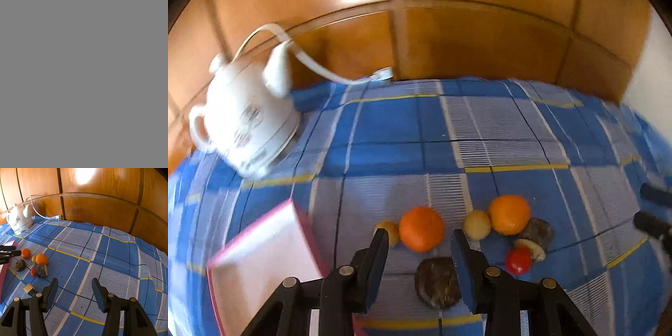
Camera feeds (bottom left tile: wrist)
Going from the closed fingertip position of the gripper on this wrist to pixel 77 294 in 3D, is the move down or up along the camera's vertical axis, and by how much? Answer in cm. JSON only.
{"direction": "down", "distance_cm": 5.8}

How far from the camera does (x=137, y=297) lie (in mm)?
164

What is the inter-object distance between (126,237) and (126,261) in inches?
5.43

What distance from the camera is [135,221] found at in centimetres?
31.6

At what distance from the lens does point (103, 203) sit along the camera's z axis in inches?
12.57

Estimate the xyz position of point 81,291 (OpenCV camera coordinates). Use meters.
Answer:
(-0.005, 0.099, 0.182)

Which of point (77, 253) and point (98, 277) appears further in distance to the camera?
point (77, 253)

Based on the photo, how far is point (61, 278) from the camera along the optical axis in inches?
8.03

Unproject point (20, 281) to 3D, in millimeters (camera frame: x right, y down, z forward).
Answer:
(-199, 89, 177)

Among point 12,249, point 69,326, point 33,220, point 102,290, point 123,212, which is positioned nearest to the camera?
point 102,290

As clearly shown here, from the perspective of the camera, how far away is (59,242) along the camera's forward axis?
0.30 meters

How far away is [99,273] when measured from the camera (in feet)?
0.72

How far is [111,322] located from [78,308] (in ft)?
0.46

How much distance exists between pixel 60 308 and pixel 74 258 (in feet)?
0.51

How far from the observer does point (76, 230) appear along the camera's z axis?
1.160ft

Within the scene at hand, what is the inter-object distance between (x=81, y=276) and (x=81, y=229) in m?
0.23

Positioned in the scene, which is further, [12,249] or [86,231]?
[86,231]

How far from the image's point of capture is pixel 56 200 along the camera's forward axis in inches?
14.42

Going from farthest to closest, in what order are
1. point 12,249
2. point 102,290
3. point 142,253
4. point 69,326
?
point 142,253, point 12,249, point 69,326, point 102,290

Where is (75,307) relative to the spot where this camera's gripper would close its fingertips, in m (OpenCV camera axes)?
(-0.003, 0.083, 0.027)

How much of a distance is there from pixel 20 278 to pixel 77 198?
0.42 metres

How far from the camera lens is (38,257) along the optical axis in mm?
206

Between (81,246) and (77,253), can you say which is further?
(81,246)

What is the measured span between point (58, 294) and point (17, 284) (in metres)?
0.14

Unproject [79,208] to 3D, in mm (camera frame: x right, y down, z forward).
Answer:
(-19, -232, 376)

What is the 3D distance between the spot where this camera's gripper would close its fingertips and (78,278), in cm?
8.5

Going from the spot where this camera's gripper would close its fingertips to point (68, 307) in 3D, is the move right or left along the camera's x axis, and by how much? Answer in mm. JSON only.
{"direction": "left", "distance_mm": 20}
